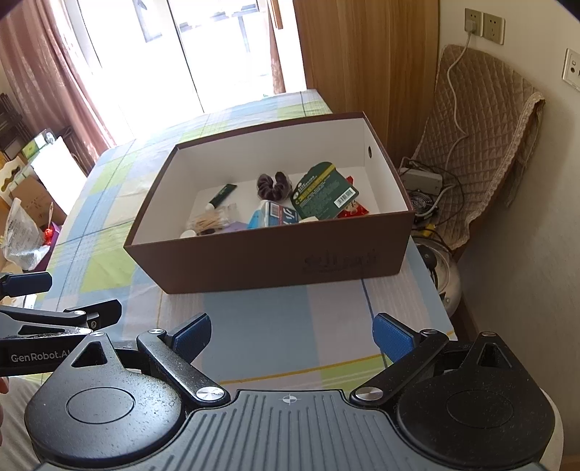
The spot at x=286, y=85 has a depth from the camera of 1384 mm.
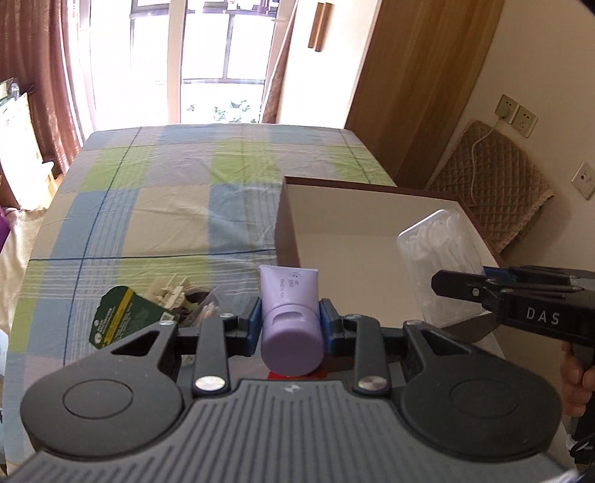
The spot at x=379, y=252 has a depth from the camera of 478 mm.
